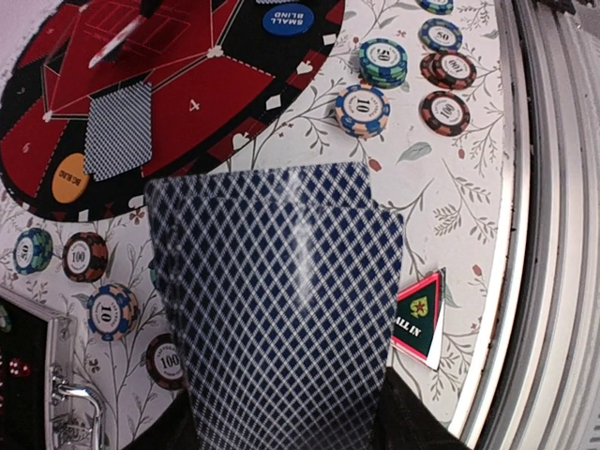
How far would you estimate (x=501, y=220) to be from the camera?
0.676 ft

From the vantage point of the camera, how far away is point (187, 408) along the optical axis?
0.066m

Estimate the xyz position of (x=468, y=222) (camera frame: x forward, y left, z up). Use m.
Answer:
(0.204, -0.120, -0.002)

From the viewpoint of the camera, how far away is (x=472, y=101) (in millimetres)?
226

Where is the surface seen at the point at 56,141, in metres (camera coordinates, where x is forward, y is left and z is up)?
(0.258, 0.247, 0.081)

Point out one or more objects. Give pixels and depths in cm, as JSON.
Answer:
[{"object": "orange button", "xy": [70, 179], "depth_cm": 23.8}, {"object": "teal chip", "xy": [382, 60], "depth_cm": 22.4}, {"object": "card packet", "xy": [282, 320], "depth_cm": 6.8}, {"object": "triangle", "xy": [419, 318], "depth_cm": 18.8}, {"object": "blue button", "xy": [288, 19], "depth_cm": 25.8}, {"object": "brown chip", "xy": [449, 112], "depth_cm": 21.9}]

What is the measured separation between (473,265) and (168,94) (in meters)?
0.281

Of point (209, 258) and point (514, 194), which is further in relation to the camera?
point (514, 194)

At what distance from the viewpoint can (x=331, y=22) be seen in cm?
25.6

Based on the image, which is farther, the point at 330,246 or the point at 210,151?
the point at 210,151

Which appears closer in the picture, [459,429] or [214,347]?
[214,347]

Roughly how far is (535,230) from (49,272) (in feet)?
1.369

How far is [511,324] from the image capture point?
198mm

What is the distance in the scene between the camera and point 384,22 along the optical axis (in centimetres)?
25.5

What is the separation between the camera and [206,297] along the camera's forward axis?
0.064 metres

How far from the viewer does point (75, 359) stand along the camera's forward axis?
0.669ft

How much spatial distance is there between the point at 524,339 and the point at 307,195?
0.217 meters

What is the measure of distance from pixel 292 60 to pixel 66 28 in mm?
358
